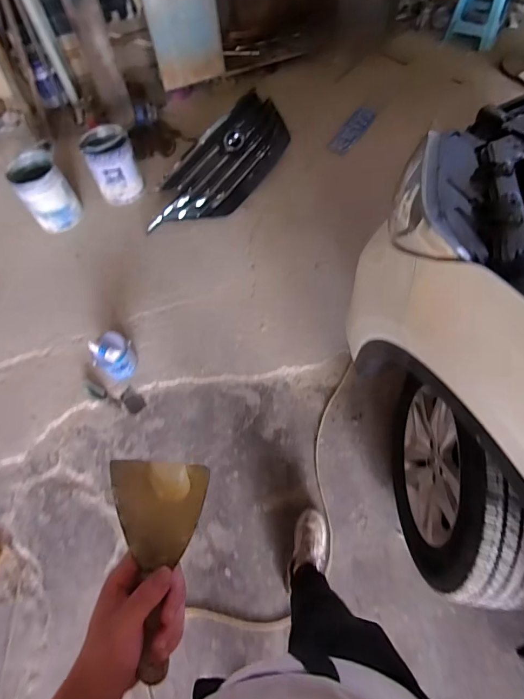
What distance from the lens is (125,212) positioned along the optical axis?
7.486 ft

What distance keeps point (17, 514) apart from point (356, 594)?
1.32 m

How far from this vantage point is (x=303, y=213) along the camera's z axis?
2.23 meters

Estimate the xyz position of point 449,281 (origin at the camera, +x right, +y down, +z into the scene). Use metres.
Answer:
(0.389, -0.146, 0.821)

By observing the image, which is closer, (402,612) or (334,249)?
(402,612)

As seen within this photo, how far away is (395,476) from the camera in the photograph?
1506 mm

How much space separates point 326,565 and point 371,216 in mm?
1664

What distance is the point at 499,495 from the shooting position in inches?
35.32

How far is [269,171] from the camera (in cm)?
241.9

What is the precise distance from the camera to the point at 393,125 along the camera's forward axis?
2439 mm

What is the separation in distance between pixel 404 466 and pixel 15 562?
58.25 inches

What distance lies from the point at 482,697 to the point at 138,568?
1.42 metres

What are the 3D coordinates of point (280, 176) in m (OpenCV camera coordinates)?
(0.116, -1.097, 2.412)

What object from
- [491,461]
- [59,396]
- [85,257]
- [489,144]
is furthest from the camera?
[85,257]

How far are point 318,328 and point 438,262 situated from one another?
1.04m

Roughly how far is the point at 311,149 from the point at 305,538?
2.23 m

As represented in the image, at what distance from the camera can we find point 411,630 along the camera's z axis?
4.351ft

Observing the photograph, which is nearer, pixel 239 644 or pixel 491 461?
pixel 491 461

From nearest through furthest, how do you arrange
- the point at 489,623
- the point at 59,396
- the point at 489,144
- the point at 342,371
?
the point at 489,144, the point at 489,623, the point at 342,371, the point at 59,396

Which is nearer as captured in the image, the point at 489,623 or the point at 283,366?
the point at 489,623

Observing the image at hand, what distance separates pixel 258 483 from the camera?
160.1cm

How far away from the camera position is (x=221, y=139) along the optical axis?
2.29 metres

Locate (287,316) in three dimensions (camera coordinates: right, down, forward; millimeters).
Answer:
(122, -168, 1920)
